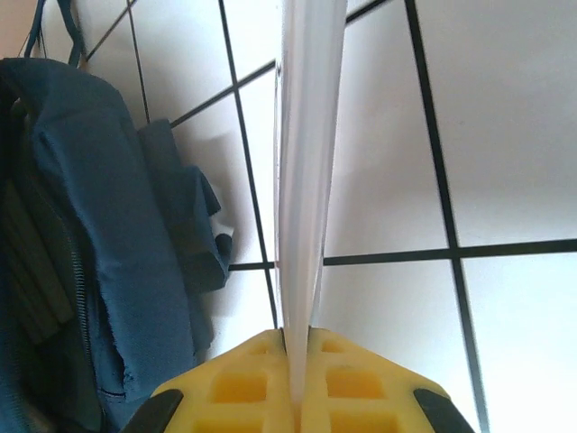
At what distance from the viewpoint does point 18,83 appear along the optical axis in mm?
185

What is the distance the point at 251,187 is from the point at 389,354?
4.27 inches

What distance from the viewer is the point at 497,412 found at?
126 mm

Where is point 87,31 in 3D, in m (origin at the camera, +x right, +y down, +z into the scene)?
(-0.181, -0.171, 0.318)

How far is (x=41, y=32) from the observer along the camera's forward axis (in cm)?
39.8

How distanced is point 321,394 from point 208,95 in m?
0.194

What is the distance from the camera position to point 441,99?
0.123 meters

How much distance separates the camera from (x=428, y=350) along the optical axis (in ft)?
0.460

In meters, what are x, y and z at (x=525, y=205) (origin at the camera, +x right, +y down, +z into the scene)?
(0.074, -0.005, 0.111)

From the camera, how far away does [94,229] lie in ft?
0.549

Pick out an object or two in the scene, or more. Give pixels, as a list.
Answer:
- flat packet (307, 179)

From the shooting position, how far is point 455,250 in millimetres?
128

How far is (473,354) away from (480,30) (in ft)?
0.365

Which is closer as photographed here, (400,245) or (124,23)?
(400,245)

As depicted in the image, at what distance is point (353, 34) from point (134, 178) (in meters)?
0.125

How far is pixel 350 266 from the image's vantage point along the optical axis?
0.160 m

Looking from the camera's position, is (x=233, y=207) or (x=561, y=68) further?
(x=233, y=207)

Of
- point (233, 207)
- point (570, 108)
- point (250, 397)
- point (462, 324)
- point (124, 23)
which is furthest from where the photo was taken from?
point (124, 23)
